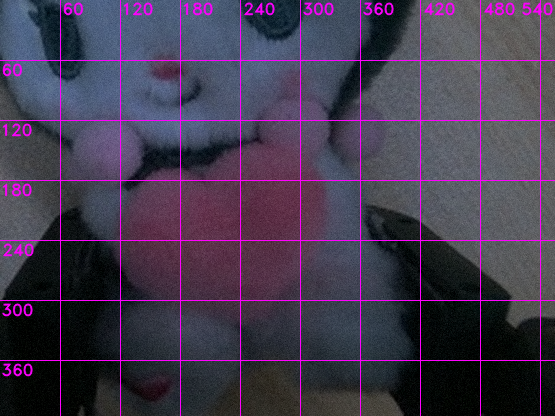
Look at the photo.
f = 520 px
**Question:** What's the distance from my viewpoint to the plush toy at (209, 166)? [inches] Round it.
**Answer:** 3 inches

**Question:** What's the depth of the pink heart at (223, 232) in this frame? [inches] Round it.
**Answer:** 3 inches

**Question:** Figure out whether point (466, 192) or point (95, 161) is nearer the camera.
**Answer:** point (95, 161)

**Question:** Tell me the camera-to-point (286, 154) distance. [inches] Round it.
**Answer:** 3 inches

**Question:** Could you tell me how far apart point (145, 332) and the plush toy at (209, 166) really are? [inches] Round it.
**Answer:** 1 inch

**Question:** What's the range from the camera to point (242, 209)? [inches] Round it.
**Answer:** 3 inches

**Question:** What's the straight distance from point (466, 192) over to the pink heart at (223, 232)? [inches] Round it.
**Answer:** 3 inches

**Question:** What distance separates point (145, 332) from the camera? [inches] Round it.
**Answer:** 3 inches

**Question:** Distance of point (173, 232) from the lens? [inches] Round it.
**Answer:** 3 inches

